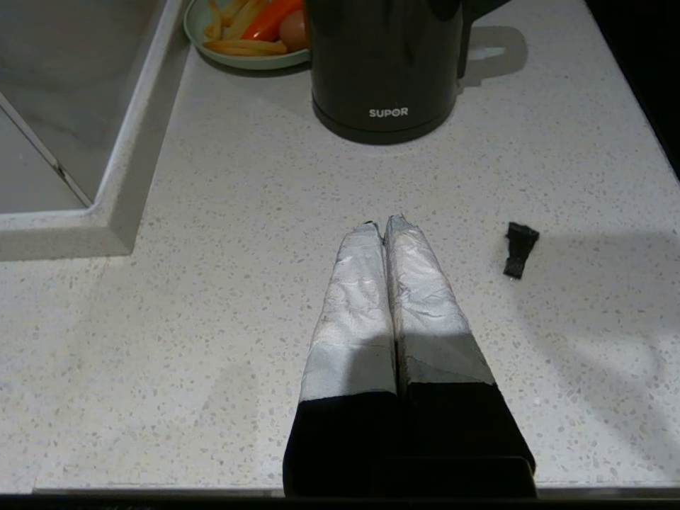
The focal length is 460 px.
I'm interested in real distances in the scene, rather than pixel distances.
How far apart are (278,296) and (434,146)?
202 millimetres

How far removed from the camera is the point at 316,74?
41.5 centimetres

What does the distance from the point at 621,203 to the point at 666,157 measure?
3.02 inches

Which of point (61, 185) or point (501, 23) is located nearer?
point (61, 185)

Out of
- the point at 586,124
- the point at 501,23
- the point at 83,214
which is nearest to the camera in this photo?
the point at 83,214

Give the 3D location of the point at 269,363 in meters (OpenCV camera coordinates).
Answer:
(-0.050, 0.076, 0.322)

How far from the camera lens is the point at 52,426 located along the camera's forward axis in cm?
30.6

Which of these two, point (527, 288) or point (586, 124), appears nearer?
point (527, 288)

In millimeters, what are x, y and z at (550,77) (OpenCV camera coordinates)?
(214, -180, 467)

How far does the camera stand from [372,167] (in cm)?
41.7

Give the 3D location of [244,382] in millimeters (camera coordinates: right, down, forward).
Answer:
(-66, 88, 315)

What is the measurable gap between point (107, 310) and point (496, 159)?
34.9 centimetres

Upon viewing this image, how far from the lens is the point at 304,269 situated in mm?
363

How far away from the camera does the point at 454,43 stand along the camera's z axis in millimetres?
379

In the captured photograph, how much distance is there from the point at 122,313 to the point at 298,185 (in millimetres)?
178

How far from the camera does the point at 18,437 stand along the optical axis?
30.2 centimetres

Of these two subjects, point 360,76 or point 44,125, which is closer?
point 44,125

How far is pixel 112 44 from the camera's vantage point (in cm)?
39.8

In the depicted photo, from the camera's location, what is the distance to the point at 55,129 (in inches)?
12.44

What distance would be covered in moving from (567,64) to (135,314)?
477 millimetres

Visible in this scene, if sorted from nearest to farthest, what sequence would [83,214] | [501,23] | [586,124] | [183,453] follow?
1. [183,453]
2. [83,214]
3. [586,124]
4. [501,23]

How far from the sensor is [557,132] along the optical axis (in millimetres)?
425

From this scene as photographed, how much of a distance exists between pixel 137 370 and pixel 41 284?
0.12 m
